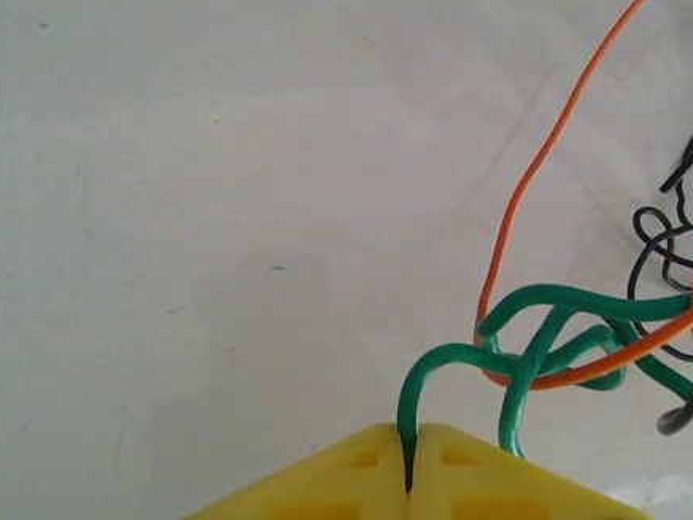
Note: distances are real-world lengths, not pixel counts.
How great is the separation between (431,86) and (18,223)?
10.4 centimetres

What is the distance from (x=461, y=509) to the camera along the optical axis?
0.233 feet

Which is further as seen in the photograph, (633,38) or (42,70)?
(633,38)

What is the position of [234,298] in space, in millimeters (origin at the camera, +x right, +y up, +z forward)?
(-26, -9, 151)

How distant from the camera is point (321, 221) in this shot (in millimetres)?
155

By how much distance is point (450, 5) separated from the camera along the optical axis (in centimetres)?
16.2

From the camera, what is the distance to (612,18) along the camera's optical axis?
168 mm

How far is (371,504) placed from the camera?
2.79 inches

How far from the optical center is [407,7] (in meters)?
0.161

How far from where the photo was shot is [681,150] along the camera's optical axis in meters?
0.169

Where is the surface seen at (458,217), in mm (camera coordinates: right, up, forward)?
(29, 11, 159)

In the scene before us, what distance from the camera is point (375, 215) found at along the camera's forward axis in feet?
0.514

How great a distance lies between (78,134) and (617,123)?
13.9cm

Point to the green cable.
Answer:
(592, 323)

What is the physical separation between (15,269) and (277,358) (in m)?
0.062

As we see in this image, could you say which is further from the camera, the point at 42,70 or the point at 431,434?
the point at 42,70

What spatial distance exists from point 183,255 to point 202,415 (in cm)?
3.7

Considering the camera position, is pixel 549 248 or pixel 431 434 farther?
pixel 549 248

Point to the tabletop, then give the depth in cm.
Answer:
(180, 131), 15.2 cm
